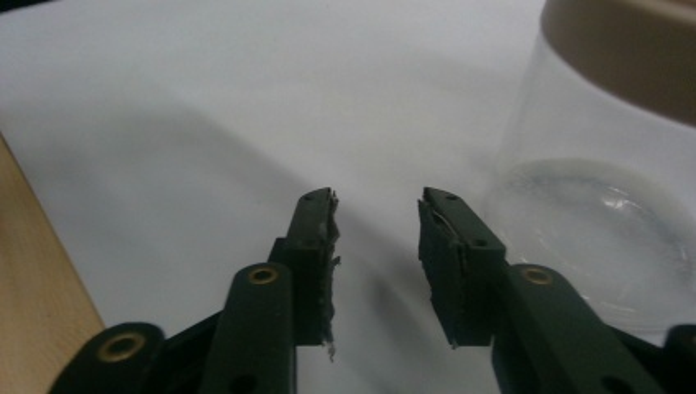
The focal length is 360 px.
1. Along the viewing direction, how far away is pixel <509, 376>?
Close to 61mm.
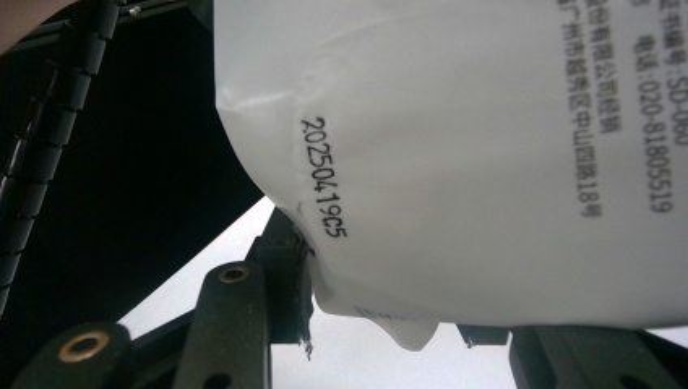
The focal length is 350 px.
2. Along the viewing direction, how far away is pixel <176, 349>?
Close to 66mm.
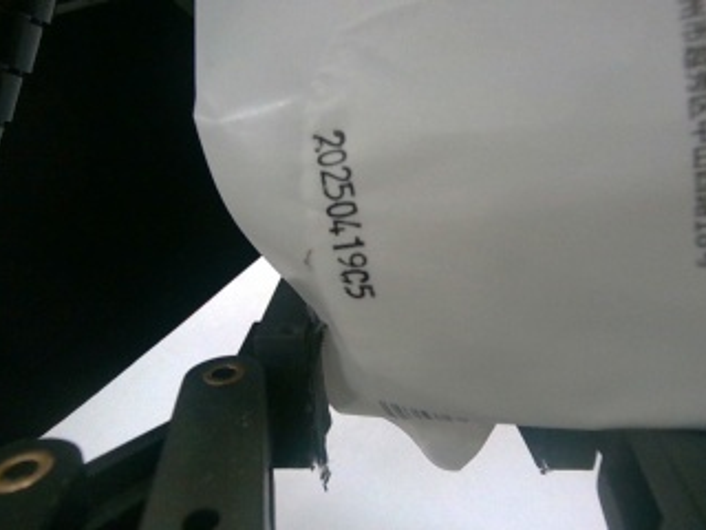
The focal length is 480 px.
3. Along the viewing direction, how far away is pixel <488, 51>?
Close to 54mm.
